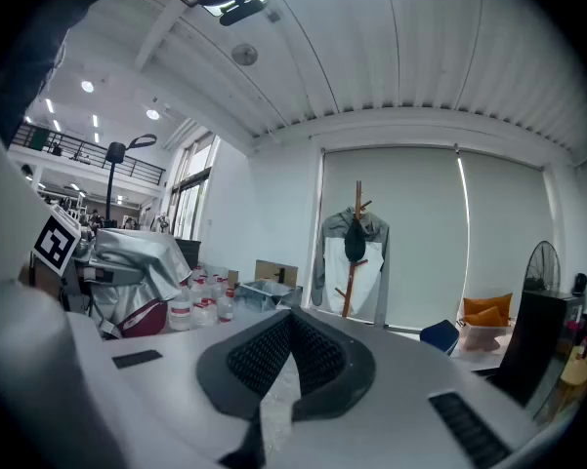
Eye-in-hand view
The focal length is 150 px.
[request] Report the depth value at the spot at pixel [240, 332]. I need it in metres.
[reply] approximately 0.07 m
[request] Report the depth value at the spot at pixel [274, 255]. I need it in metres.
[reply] approximately 1.77 m
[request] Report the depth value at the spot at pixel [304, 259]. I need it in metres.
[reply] approximately 1.59 m
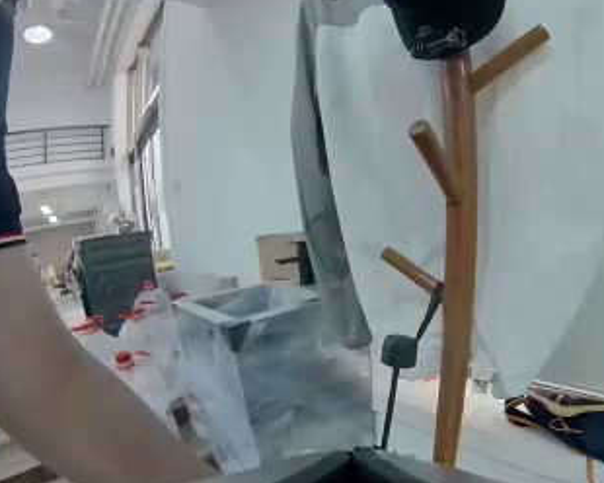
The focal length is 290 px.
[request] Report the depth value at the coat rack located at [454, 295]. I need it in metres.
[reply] approximately 0.27 m
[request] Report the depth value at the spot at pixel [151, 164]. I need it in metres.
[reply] approximately 4.14 m
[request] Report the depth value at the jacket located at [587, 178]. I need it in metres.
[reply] approximately 0.18 m
